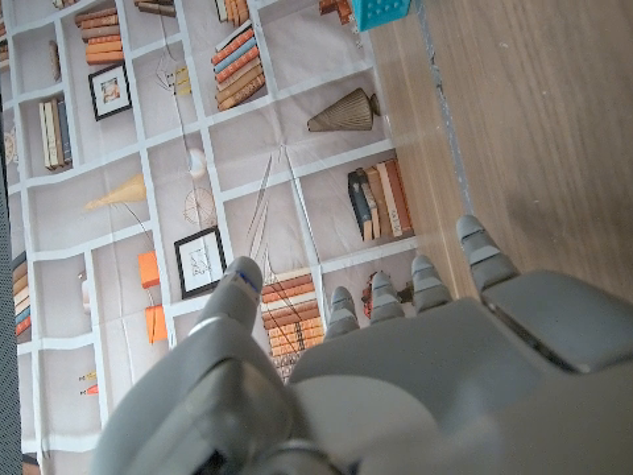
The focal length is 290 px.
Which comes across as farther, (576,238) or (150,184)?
(150,184)

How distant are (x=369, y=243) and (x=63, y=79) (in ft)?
2.513

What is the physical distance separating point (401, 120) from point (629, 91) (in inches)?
14.10

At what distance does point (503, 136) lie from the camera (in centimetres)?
18.4

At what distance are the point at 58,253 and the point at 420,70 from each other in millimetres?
745

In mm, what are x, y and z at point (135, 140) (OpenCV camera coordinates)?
(-378, -185, 621)

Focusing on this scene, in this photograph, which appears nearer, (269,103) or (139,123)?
(269,103)

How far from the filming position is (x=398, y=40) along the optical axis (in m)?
0.368

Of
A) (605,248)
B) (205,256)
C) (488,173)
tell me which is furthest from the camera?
(205,256)

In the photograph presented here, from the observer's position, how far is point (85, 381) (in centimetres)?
56.8

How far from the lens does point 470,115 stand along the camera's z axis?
0.221m

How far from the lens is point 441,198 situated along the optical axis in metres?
0.328

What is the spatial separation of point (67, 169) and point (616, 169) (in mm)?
851

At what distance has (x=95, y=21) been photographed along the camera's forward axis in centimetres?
68.5

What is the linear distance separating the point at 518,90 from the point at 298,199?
40.8cm

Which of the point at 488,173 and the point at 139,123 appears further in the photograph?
the point at 139,123

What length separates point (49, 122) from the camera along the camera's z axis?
67.4 cm

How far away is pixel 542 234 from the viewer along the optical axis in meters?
0.163

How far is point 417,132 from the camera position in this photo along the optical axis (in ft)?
1.211

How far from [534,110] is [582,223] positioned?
5.7cm

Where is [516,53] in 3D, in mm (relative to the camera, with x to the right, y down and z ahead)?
(105, -89, 156)

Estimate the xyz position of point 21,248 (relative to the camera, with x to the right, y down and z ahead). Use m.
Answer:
(-0.640, 0.023, 0.643)

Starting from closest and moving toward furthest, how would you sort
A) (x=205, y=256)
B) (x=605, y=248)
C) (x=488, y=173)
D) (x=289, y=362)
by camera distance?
(x=605, y=248), (x=488, y=173), (x=289, y=362), (x=205, y=256)
